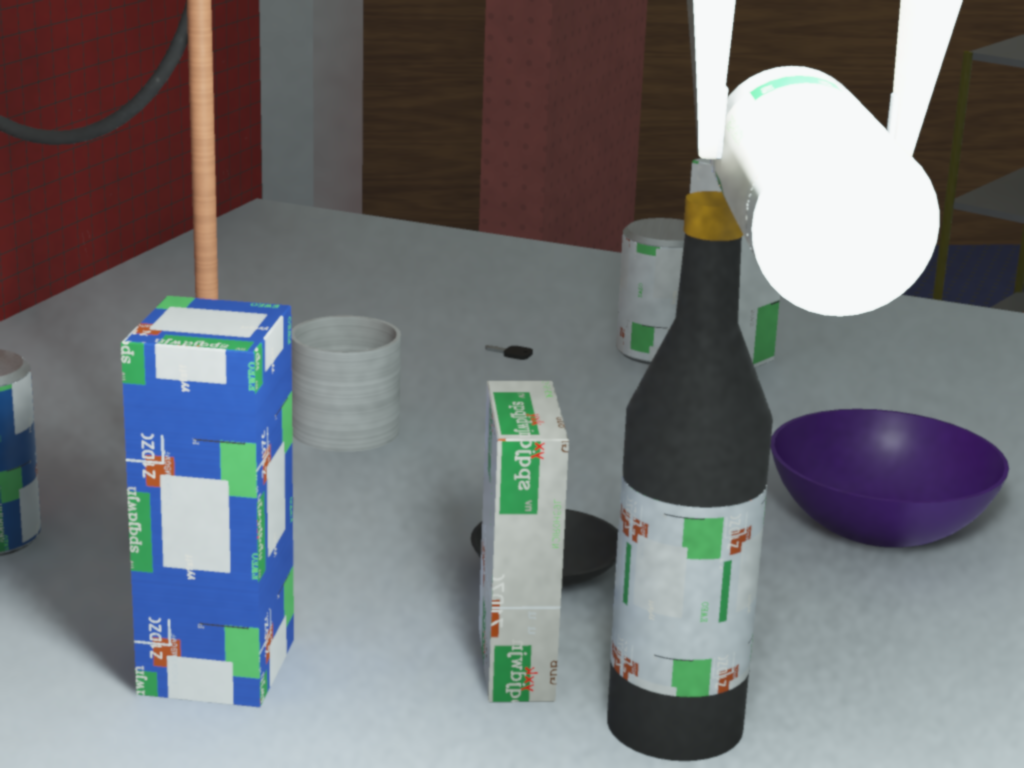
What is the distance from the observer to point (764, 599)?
3.793 feet

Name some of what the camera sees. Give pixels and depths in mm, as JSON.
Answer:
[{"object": "bottle", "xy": [691, 514], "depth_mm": 927}]

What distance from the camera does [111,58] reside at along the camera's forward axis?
1676 mm

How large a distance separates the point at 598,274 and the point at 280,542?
0.80 meters

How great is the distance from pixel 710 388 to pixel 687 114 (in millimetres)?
4013

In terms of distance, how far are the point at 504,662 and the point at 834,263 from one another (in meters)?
0.46

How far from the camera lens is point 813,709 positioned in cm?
103.4

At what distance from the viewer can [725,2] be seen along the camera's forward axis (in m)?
0.67

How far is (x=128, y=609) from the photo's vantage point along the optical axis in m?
1.11

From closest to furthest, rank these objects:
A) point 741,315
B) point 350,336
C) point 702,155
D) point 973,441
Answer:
point 702,155, point 973,441, point 350,336, point 741,315

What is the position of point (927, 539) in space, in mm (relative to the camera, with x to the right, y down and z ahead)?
(275, 103, 1208)

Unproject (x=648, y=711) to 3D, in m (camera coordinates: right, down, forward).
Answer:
(0.073, 0.175, 0.974)

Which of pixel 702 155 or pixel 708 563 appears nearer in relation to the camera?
pixel 702 155

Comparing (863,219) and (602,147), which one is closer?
(863,219)

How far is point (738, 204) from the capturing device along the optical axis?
653 millimetres

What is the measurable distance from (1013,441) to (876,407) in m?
0.11

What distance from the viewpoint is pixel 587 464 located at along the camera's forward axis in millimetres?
1344

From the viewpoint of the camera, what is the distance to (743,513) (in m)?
0.94
